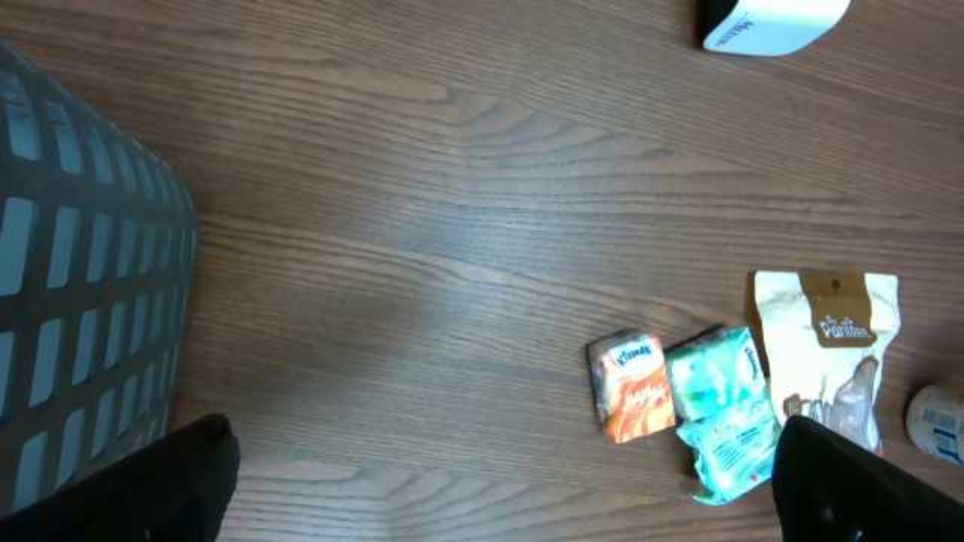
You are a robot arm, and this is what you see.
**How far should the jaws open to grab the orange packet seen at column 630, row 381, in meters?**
About 0.055 meters, judging by the image.

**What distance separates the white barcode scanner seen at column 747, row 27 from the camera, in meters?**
It's 0.366 meters away.

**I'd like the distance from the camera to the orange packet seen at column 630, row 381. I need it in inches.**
Looks like 14.2 inches.

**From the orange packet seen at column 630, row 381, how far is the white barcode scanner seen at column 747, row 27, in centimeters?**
About 28.1 centimeters.

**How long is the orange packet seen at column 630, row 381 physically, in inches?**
I make the orange packet seen at column 630, row 381 about 3.1 inches.

